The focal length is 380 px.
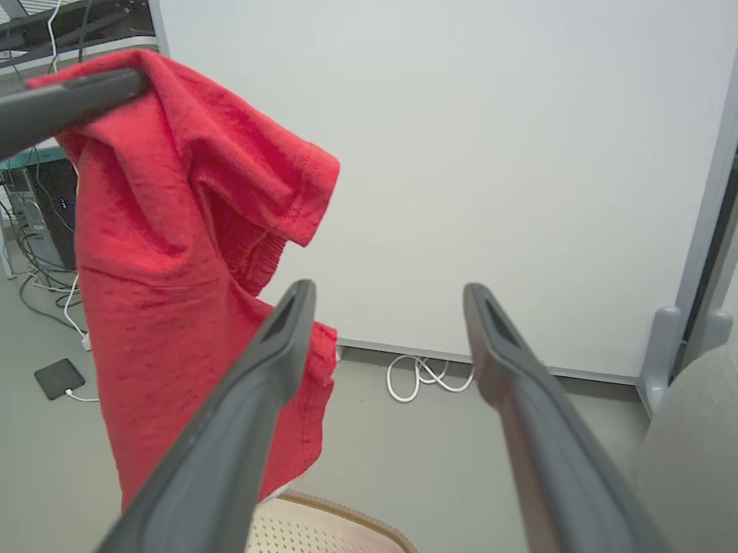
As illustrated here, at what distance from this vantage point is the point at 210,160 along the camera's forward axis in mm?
162

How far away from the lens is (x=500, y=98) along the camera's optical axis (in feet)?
1.915

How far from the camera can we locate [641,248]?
60.0cm

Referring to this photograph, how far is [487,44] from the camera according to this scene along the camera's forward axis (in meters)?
0.559

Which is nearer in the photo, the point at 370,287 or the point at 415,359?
the point at 370,287

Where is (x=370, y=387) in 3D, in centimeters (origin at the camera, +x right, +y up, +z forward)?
(0.2, -25.6, 86.9)

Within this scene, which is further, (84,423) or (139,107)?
(84,423)

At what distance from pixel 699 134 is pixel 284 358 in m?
0.696

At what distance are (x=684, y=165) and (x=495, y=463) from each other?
579 mm

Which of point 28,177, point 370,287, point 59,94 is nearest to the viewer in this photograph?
point 59,94

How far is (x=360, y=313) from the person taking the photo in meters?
0.865

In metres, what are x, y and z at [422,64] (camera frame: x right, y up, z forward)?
(0.086, 0.345, 0.604)

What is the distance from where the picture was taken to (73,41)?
0.958m

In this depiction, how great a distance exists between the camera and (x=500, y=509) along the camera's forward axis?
0.580 meters

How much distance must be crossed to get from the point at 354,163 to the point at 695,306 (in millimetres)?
665

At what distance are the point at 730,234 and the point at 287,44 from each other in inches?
31.74

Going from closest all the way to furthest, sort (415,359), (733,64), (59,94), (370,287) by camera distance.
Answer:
1. (59,94)
2. (733,64)
3. (370,287)
4. (415,359)

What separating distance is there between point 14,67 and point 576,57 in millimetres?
1434

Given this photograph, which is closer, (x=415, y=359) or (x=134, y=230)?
(x=134, y=230)

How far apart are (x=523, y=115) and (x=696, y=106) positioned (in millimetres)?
240

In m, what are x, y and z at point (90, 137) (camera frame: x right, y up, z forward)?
(-0.109, 0.054, 0.150)

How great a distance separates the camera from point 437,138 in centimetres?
64.5

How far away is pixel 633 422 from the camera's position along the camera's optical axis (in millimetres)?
698
